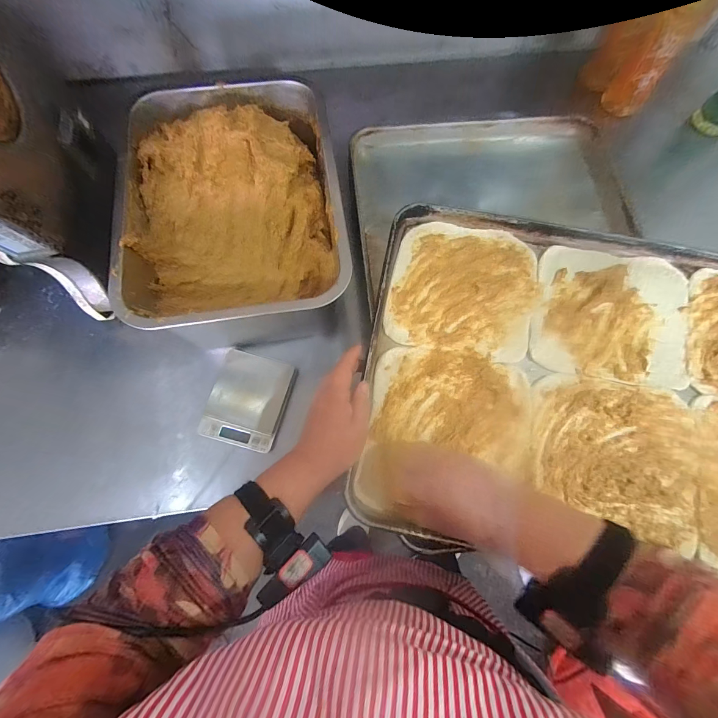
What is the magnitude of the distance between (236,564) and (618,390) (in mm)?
453

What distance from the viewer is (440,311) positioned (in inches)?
17.20

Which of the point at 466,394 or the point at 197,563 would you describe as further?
the point at 466,394

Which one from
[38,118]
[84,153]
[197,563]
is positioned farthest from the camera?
[84,153]

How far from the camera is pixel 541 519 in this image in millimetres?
273

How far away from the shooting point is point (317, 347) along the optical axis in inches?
20.55

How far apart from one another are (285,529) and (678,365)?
49.9 centimetres

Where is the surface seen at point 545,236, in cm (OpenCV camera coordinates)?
(25.3, -16.6, 46.4)

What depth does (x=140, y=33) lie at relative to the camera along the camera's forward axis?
2.069 ft

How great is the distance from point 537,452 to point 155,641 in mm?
390

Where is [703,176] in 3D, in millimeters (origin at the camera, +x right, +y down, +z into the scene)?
(696, -369, 693)

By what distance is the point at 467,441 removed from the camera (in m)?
0.394

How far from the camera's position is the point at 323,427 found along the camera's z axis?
338mm

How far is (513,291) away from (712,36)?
33.03 inches

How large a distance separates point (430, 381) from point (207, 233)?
1.151 ft

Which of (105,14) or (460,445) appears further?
(105,14)

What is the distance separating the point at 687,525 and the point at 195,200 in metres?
0.697

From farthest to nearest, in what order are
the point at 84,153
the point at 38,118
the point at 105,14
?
the point at 105,14
the point at 84,153
the point at 38,118

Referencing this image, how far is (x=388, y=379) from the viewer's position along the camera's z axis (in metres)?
0.409

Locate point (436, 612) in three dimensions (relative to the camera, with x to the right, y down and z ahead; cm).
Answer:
(6.9, 22.6, 30.5)

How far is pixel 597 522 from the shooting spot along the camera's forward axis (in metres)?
0.262

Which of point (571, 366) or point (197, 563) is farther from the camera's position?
point (571, 366)

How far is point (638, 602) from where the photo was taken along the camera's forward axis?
0.226m
